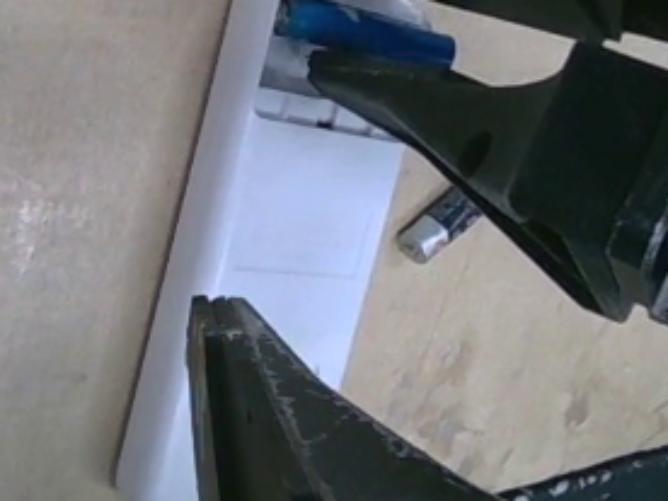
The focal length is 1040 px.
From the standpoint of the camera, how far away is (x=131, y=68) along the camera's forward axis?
219mm

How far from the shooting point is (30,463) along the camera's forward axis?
0.770ft

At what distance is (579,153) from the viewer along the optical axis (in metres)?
0.129

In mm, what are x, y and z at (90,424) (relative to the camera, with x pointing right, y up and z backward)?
(-57, -41, -243)

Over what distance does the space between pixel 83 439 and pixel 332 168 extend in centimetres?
8.6

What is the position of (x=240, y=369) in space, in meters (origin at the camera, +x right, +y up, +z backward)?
(-0.011, -0.013, -0.115)

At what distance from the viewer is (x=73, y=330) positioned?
0.231 m

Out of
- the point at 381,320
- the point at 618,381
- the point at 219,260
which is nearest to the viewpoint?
the point at 219,260

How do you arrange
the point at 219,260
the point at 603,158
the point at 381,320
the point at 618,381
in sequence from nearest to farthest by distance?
1. the point at 603,158
2. the point at 219,260
3. the point at 381,320
4. the point at 618,381

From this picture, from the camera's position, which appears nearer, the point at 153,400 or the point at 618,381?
the point at 153,400

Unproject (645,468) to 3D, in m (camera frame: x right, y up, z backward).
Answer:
(0.112, -0.080, -0.423)

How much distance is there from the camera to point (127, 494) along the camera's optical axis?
0.789ft

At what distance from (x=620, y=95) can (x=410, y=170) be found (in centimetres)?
16.0

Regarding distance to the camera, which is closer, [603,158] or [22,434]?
[603,158]

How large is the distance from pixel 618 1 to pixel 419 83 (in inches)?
1.46

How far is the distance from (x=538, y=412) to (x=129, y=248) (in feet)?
0.597

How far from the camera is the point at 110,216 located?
0.228 metres

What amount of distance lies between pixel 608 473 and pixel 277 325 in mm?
204

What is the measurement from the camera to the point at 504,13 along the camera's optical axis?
220 mm

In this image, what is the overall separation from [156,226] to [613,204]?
13.1 cm

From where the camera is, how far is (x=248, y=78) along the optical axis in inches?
8.86

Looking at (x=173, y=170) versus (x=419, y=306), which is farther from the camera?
(x=419, y=306)

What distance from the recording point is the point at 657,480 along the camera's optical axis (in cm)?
43.1
